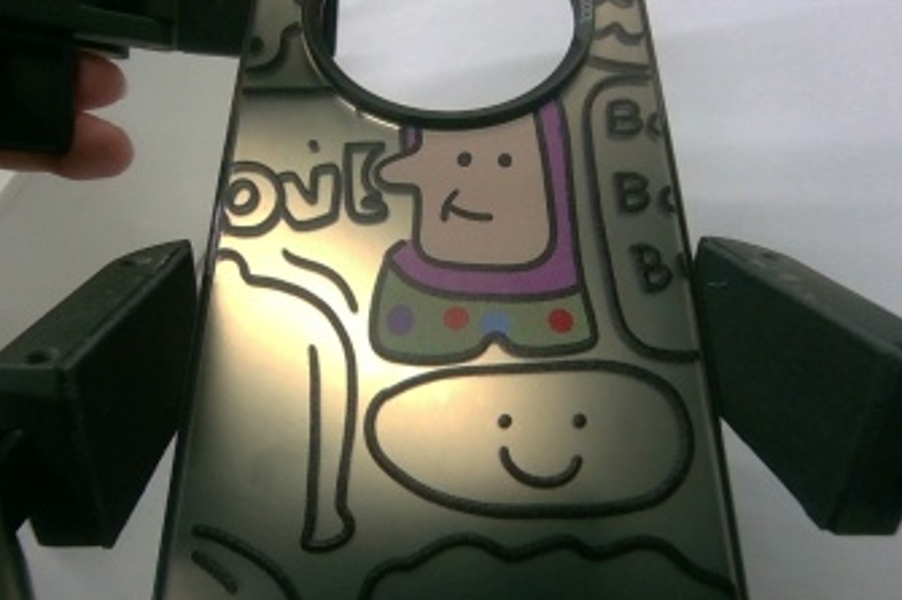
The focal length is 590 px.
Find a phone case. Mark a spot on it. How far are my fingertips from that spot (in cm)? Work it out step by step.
Where the fingertips would meet: at (446, 327), depth ≈ 11.2 cm
Phone case: at (451, 447), depth ≈ 7.5 cm
Forward = object depth − fingertip depth = 7.5 − 11.2 = -3.7 cm
Right of the fingertips ≈ -0.2 cm
Down from the fingertips ≈ 1.3 cm
Distance = √(forward² + right² + down²) = √((-3.7)² + (-0.2)² + 1.3²) = 3.9 cm
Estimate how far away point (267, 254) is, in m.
0.08
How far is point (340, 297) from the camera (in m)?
0.08
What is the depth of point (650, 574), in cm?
7.4
